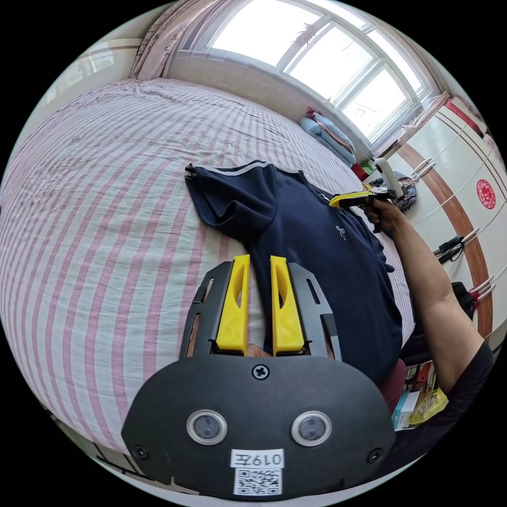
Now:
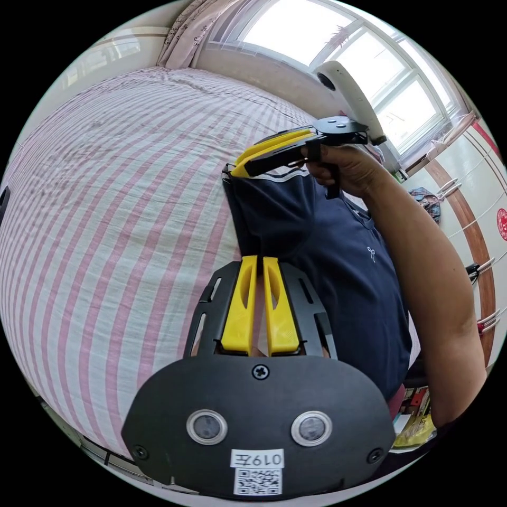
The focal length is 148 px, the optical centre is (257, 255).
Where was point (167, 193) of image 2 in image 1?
[138, 190]
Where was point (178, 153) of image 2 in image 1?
[147, 157]
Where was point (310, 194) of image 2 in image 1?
[271, 182]
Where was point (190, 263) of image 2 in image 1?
[157, 244]
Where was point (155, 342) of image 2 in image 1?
[127, 314]
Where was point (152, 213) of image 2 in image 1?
[126, 207]
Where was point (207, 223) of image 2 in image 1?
[172, 210]
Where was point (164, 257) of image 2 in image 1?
[135, 241]
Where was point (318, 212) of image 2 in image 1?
[280, 198]
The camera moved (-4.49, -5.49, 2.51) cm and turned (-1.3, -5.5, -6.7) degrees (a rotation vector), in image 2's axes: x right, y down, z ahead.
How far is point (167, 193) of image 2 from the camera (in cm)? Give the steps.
Match in image 1: (138, 190)
Lens distortion: too large to triangulate
Depth ≈ 22.7 cm
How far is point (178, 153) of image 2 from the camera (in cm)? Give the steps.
Match in image 1: (147, 157)
Lens distortion: too large to triangulate
Depth ≈ 27.0 cm
